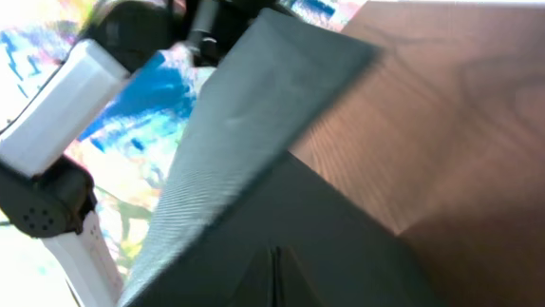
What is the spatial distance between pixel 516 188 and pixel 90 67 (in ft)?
1.36

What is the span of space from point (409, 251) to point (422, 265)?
22 mm

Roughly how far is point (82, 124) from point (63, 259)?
0.616 ft

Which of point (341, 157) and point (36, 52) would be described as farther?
point (36, 52)

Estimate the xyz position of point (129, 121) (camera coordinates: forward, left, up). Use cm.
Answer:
(121.0, 56.5, 12.8)

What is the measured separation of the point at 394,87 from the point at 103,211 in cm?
139.9

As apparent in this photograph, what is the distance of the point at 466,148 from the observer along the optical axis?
0.33 meters

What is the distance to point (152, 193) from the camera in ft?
4.62

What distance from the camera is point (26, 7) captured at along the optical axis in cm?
98.5

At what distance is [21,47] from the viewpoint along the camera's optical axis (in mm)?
1016

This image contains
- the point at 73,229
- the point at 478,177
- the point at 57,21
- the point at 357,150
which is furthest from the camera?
the point at 57,21

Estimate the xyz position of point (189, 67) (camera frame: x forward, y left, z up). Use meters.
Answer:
(1.144, 0.309, 0.318)

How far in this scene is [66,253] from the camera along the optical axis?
0.39 m

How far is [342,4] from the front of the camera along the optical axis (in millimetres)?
1071

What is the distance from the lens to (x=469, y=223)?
28.5cm

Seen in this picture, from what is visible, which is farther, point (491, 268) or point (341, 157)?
point (341, 157)

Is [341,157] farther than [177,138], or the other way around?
[177,138]

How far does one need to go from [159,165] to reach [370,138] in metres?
1.07

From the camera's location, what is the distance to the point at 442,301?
266 mm

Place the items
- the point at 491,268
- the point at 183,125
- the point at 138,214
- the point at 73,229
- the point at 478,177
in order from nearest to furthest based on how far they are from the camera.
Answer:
the point at 491,268
the point at 478,177
the point at 73,229
the point at 183,125
the point at 138,214

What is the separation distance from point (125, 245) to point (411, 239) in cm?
157.4

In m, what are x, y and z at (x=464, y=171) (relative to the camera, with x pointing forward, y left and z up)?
(0.319, -0.199, -0.019)

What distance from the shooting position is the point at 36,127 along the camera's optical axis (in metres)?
0.32
